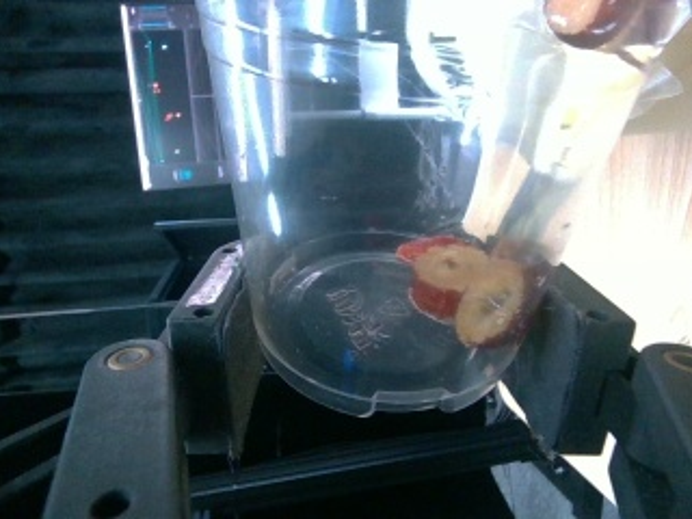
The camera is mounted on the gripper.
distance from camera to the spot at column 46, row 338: 184.8 cm
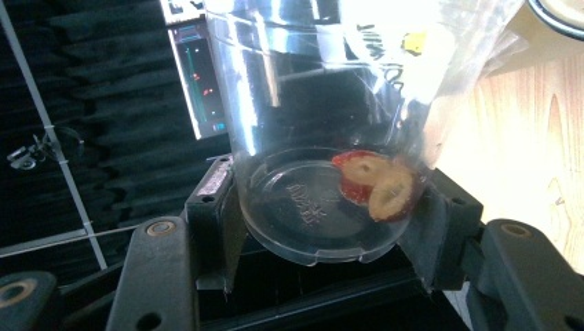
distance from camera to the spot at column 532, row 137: 27.5 cm
